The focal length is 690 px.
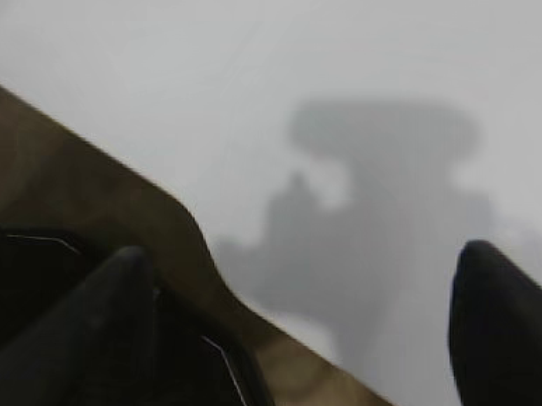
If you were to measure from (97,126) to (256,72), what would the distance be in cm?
8.1

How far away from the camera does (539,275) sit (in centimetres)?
30.3

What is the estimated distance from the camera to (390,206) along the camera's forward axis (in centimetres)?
31.5

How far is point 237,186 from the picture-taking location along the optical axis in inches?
12.74

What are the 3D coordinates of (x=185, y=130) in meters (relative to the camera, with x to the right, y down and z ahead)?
(-0.041, -0.035, 0.332)

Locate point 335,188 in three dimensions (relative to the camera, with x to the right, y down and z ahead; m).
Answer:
(0.030, -0.007, 0.319)

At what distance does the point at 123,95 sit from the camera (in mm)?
339

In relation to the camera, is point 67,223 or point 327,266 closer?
point 327,266

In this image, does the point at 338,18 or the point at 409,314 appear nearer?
the point at 409,314

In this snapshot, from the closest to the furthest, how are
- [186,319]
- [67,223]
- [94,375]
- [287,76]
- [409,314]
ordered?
[94,375], [409,314], [287,76], [186,319], [67,223]

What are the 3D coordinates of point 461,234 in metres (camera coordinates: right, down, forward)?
(0.086, 0.014, 0.309)

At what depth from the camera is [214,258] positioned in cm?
31.8

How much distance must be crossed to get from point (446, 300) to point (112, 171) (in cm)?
81.7

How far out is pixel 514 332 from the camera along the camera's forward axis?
9.1 centimetres

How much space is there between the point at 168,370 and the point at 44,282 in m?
0.189

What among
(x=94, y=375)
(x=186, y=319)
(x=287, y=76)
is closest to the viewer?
(x=94, y=375)

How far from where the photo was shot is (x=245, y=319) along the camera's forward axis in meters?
1.003

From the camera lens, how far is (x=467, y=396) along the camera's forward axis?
0.373 ft

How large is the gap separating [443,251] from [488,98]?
0.255 ft

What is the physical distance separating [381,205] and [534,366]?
0.232 metres

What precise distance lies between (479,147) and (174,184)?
5.70 inches

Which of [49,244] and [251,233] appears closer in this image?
[251,233]

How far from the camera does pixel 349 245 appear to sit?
31.3 cm
